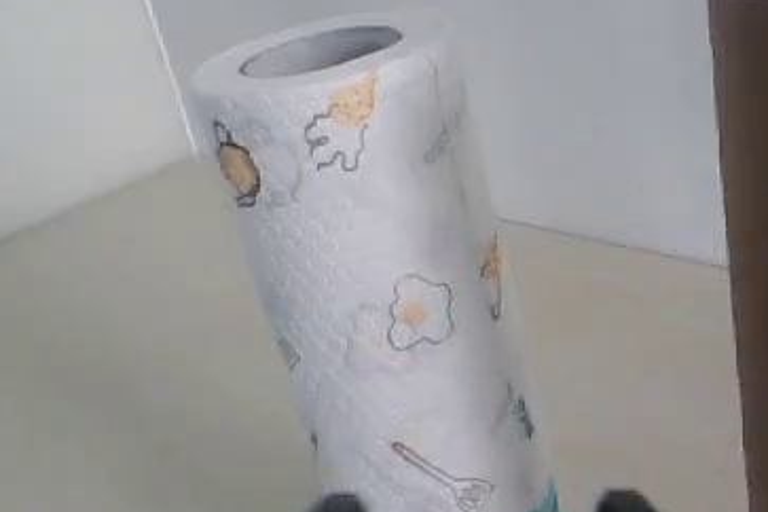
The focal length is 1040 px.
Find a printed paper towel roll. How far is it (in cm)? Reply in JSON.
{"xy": [337, 119], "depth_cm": 28.8}
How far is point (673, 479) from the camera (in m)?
0.486
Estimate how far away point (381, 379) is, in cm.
32.0
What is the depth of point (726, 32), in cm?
20.5
